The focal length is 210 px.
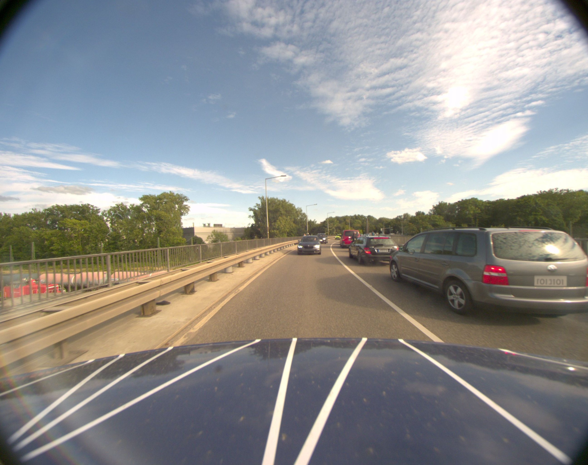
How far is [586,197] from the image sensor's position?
3076 inches

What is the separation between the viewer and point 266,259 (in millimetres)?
12614

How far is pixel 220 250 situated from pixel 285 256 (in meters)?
4.61

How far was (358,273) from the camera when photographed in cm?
859

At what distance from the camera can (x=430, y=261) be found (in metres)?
4.69

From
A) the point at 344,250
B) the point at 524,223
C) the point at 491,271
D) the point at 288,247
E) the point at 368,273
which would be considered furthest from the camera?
the point at 524,223

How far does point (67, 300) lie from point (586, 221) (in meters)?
117

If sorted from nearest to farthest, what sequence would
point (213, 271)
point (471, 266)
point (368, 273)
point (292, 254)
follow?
point (471, 266)
point (213, 271)
point (368, 273)
point (292, 254)

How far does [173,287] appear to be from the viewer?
156 inches

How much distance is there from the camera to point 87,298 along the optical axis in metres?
5.38

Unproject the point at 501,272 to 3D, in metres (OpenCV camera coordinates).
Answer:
(3.16, 0.58, 3.17)

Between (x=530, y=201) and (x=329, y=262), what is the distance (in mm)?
108268

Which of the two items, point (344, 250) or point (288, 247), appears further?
point (288, 247)

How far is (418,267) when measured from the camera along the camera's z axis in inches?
201

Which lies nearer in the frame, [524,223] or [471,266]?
[471,266]

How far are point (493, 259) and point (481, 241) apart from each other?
0.46 metres

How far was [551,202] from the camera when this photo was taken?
77.6 metres

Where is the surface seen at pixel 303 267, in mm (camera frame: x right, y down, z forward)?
(416, 1607, 10173)

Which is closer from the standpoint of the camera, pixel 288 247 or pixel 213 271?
pixel 213 271

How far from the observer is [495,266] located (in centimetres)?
321

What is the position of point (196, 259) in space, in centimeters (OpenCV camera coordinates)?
(-496, 124, 1039)

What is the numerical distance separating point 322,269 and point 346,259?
4.30m

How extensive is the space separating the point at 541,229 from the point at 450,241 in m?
113
